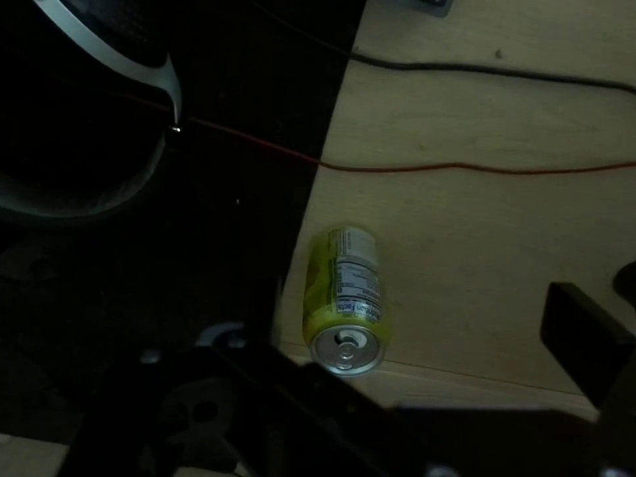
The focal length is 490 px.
### Any idea how wide the can near <345, 291> is?
around 2.4 inches

### The can near <345, 291> — how long is it?
around 5.0 inches

### The can near <345, 291> — depth?
around 14.0 inches

